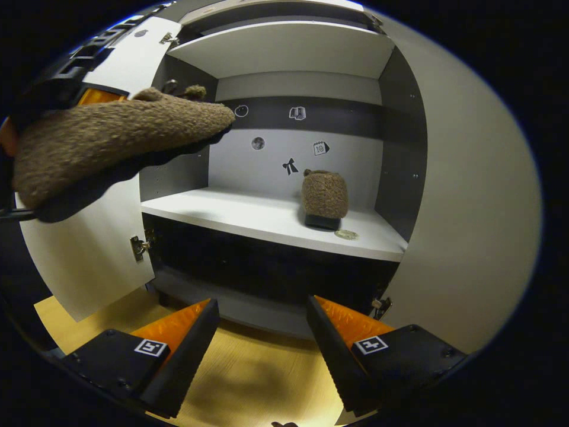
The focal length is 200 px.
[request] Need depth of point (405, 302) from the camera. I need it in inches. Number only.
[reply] 6.4
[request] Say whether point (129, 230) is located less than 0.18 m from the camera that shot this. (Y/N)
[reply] N
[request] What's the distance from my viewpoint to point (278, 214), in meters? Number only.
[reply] 0.321
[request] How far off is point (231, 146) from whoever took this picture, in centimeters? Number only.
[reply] 50.8
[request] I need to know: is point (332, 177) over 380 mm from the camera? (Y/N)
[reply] N
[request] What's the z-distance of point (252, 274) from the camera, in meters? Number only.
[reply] 0.435
